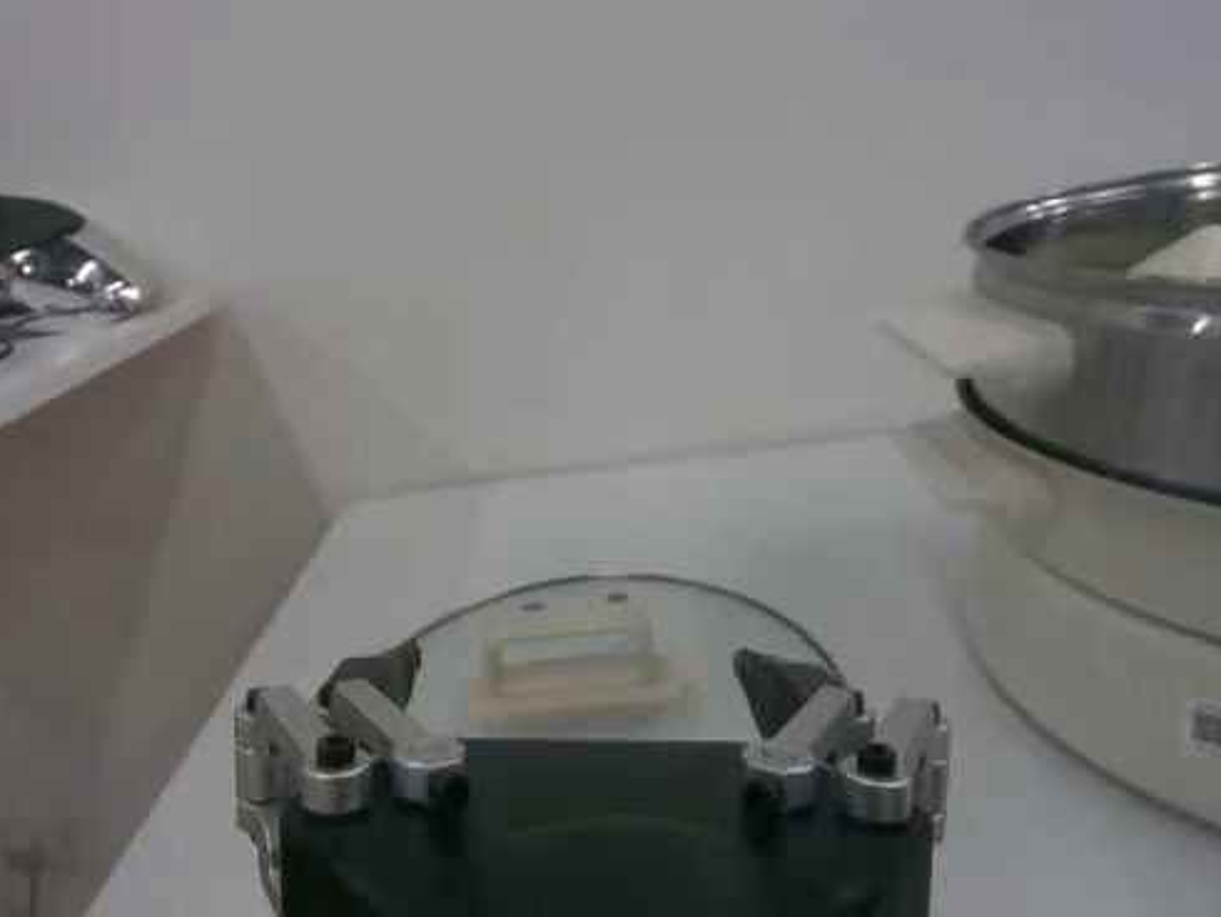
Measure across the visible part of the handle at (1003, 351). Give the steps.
Actual span: about 7.6 cm
Endpoints: (899, 314), (1068, 374)
Apparent span = sqrt((1068 - 899)^2 + (374 - 314)^2) = 179 px
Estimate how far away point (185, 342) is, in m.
0.72
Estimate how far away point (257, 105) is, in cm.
64.0
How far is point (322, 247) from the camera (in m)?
0.68
